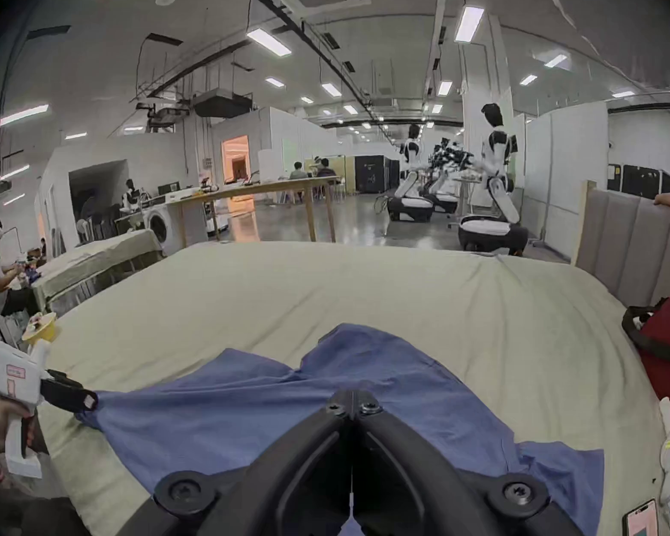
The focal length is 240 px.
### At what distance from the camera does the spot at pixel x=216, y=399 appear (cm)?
29 centimeters

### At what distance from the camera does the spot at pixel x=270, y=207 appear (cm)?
676 centimeters

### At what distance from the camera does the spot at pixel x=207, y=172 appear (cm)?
694 centimeters

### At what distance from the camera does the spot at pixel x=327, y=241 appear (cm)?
300 centimeters

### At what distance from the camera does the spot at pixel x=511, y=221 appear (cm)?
195 centimeters

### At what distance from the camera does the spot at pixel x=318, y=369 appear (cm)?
36 centimeters

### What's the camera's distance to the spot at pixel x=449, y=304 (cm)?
53 centimeters

